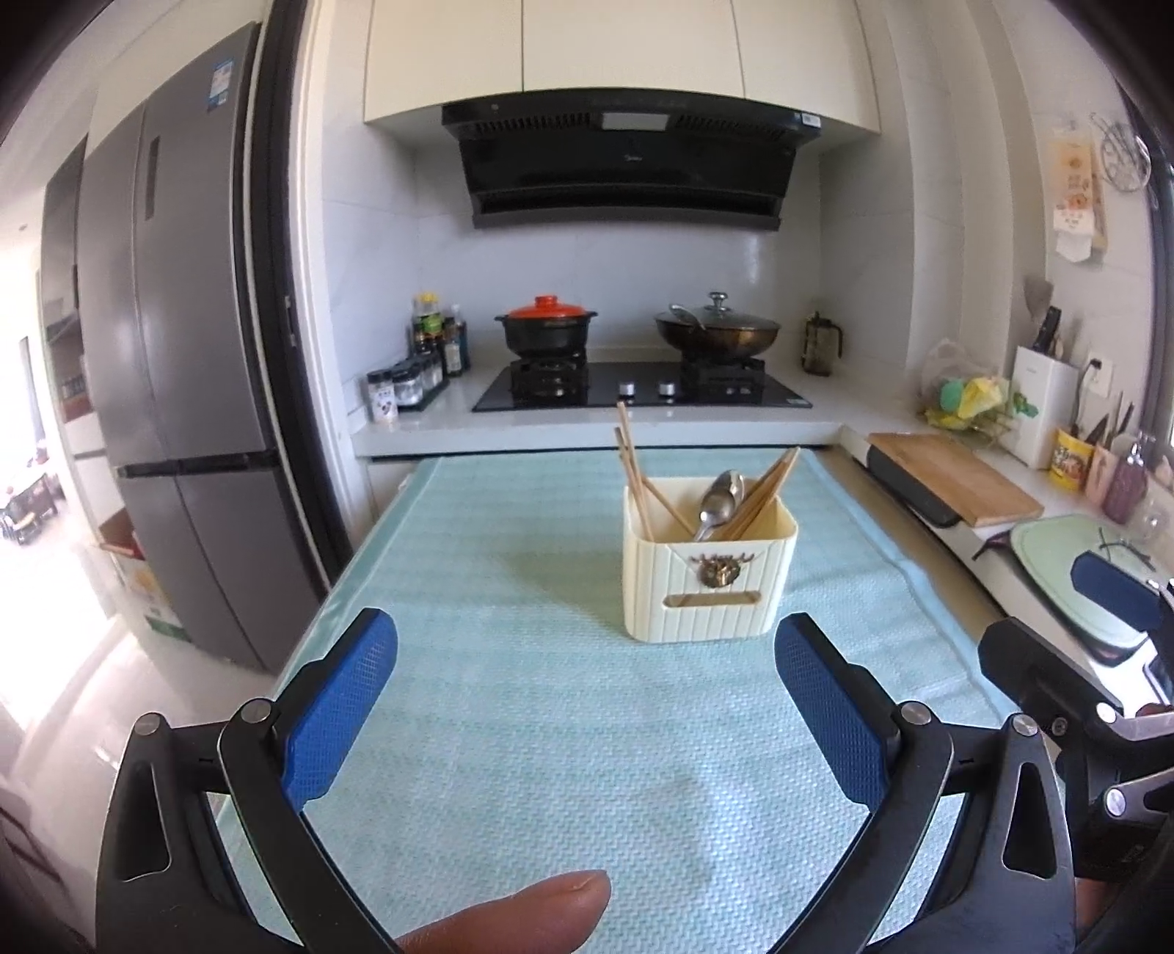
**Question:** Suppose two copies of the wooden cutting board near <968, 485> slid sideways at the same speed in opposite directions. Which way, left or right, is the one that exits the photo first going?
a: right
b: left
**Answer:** a: right

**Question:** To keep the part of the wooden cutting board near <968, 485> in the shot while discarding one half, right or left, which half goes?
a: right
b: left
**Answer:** b: left

